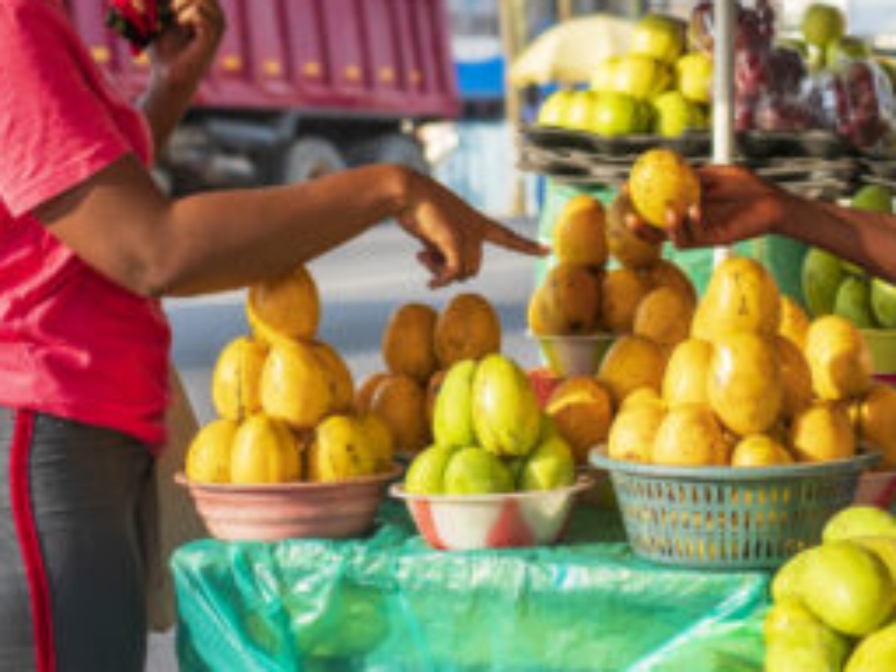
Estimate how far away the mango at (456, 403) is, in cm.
293.2
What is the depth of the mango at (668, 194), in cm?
320.3
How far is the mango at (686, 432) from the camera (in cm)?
268.4
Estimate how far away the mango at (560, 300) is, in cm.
348.4
